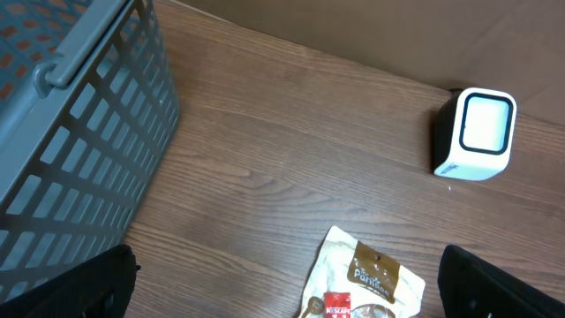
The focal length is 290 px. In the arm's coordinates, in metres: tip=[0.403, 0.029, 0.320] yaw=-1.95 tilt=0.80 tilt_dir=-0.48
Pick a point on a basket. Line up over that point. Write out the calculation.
Basket: pixel (89, 101)
Spot straight below the gripper: (258, 259)
Offset right in the picture ~ -0.134 m
Offset up in the picture ~ 0.108 m
Picture right, in the arm's axes = (cos(yaw), sin(yaw)) = (cos(-1.95), sin(-1.95)) = (-0.370, -0.929)
Picture up, in the arm's axes = (-sin(yaw), cos(yaw)) = (0.929, -0.370)
Move = offset right * picture right + offset up * picture up = -0.134 * (-0.370, -0.929) + 0.108 * (0.929, -0.370) = (0.150, 0.085) m
Target = tip + move = (0.403, 0.029) + (0.150, 0.085) = (0.553, 0.114) m
Distance to move = sqrt(0.150**2 + 0.085**2) = 0.172 m
Already lined up (within 0.02 m)? 0.172 >= 0.02, so no
